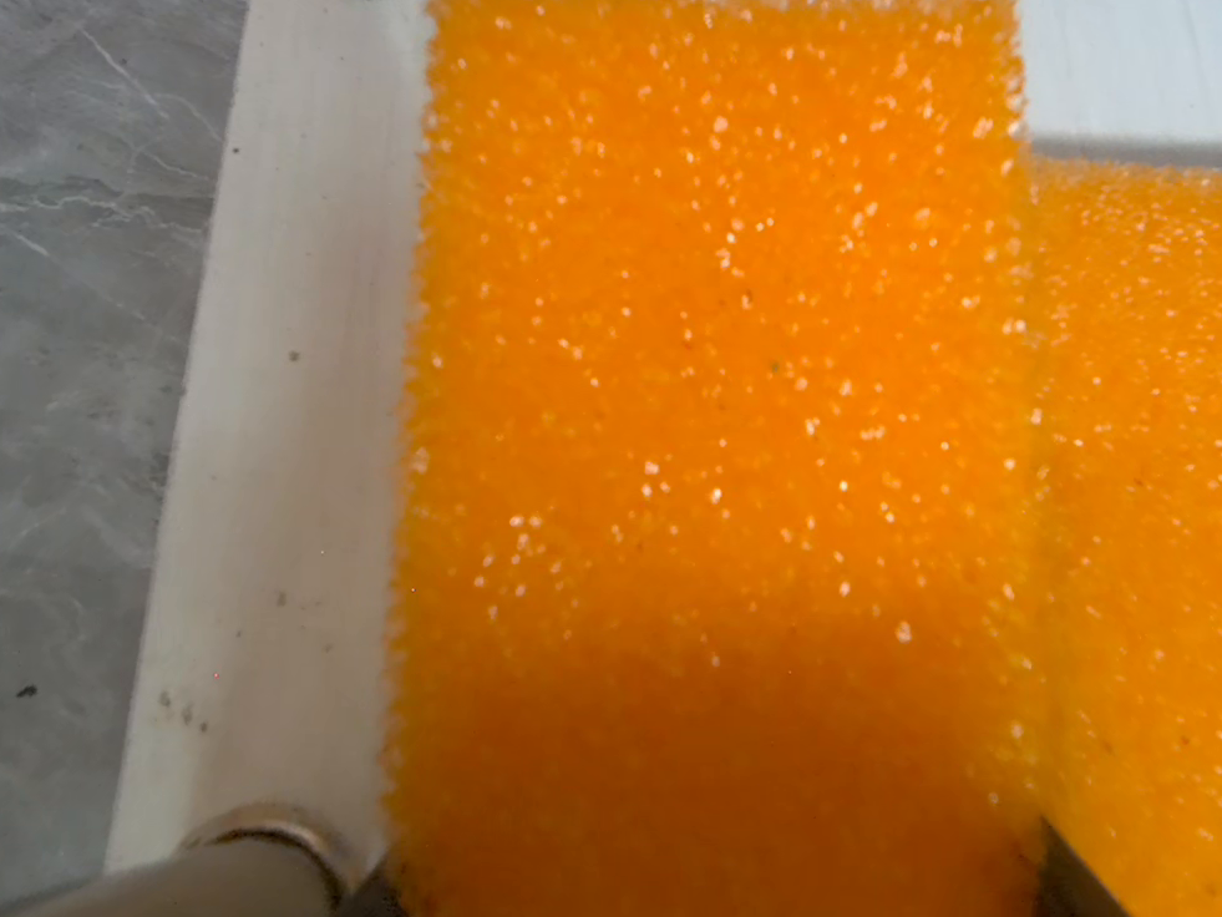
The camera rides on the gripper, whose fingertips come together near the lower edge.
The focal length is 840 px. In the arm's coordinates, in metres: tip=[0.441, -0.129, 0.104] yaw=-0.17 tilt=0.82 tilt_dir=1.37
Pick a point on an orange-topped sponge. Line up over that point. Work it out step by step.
Orange-topped sponge: at (714, 743)
Spot straight below the gripper: (723, 867)
Offset right in the picture ≈ -0.002 m
Offset up in the picture ≈ 0.012 m
Picture right, in the arm's axes = (cos(yaw), sin(yaw)) = (cos(-0.17), sin(-0.17)) = (0.986, -0.169)
Picture up, in the arm's axes = (-sin(yaw), cos(yaw)) = (0.169, 0.986)
Move = offset right × picture right + offset up × picture up = -0.002 × (0.986, -0.169) + 0.012 × (0.169, 0.986) = (0.000, 0.012) m
New position = tip + move = (0.441, -0.129) + (0.000, 0.012) = (0.441, -0.117) m
Distance to move = √(0.000² + 0.012²) = 0.012 m
Lined up already (within 0.02 m)? 0.012 < 0.02, so yes
